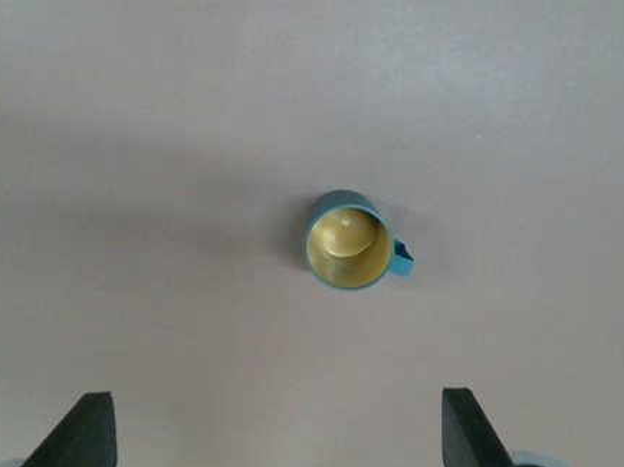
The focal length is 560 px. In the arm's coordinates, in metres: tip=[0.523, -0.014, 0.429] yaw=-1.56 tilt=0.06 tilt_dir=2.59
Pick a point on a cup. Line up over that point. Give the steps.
Cup: pixel (351, 246)
Spot straight below the gripper: (314, 186)
Error right in the picture ≈ 0.039 m
Error up in the picture ≈ -0.065 m
Picture right, in the arm's axes = (cos(yaw), sin(yaw)) = (cos(-1.56), sin(-1.56)) = (0.011, -1.000)
Picture up, in the arm's axes = (-sin(yaw), cos(yaw)) = (1.000, 0.011)
Move = error right * picture right + error up * picture up = 0.039 * (0.011, -1.000) + (-0.065) * (1.000, 0.011) = (-0.065, -0.040) m
New position = tip + move = (0.523, -0.014) + (-0.065, -0.040) = (0.458, -0.054) m
Length of the move = sqrt((-0.065)^2 + (-0.040)^2) = 0.076 m
Lined up already (within 0.02 m)? 0.076 >= 0.02, so no
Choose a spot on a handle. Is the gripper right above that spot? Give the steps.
Handle: pixel (400, 266)
Spot straight below the gripper: (314, 186)
Error right in the picture ≈ 0.083 m
Error up in the picture ≈ -0.070 m
Picture right, in the arm's axes = (cos(yaw), sin(yaw)) = (cos(-1.56), sin(-1.56)) = (0.011, -1.000)
Picture up, in the arm's axes = (-sin(yaw), cos(yaw)) = (1.000, 0.011)
Move = error right * picture right + error up * picture up = 0.083 * (0.011, -1.000) + (-0.070) * (1.000, 0.011) = (-0.069, -0.084) m
New position = tip + move = (0.523, -0.014) + (-0.069, -0.084) = (0.454, -0.098) m
Length of the move = sqrt((-0.069)^2 + (-0.084)^2) = 0.109 m
Lined up (within 0.02 m)? 0.109 >= 0.02, so no
